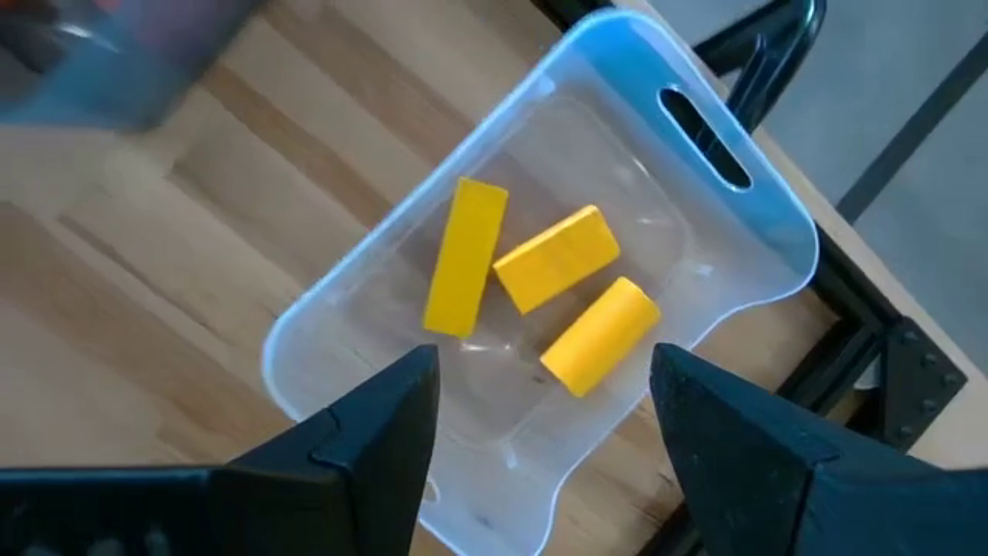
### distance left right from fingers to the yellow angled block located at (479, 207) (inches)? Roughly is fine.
Left by 1 inch

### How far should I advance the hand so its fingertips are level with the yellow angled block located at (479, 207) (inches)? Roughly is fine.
Approx. 6 inches

